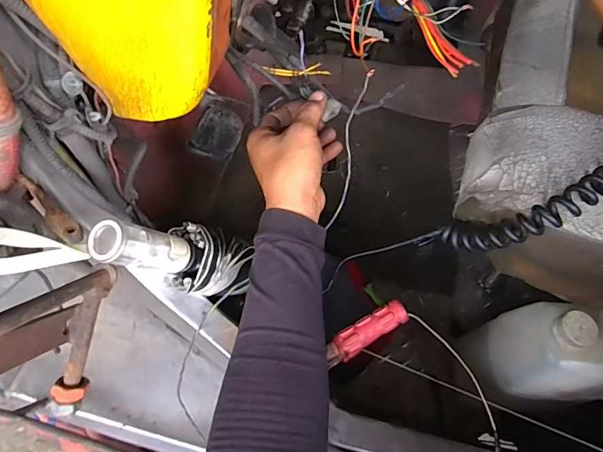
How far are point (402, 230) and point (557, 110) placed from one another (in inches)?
14.98

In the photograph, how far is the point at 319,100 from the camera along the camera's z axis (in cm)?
40.8

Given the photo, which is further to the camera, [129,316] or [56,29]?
[129,316]

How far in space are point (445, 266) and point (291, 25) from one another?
0.67 m

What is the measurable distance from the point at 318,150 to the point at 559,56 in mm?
274

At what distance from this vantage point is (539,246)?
336mm

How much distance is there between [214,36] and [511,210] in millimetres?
272

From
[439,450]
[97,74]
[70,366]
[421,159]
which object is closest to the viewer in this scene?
[97,74]

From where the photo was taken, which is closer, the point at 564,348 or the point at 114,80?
the point at 114,80

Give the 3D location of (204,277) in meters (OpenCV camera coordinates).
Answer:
(-0.088, 0.046, 0.390)

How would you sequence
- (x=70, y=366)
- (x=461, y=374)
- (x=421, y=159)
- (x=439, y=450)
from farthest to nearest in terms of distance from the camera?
1. (x=421, y=159)
2. (x=461, y=374)
3. (x=70, y=366)
4. (x=439, y=450)

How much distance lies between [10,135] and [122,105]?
0.08 metres

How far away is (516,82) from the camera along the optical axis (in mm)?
409

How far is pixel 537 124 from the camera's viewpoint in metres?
0.36

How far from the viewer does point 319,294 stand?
0.36 metres

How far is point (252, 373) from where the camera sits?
31.3 cm

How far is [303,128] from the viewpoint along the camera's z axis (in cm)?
37.3

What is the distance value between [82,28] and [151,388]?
538mm

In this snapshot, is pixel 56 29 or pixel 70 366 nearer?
pixel 56 29

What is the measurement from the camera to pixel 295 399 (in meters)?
0.30

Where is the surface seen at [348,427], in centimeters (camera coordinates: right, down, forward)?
(4.0, 17.0, 36.0)

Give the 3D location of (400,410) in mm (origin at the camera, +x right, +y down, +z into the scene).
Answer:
(134, 246, 563)

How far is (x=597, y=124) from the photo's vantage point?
0.35 metres
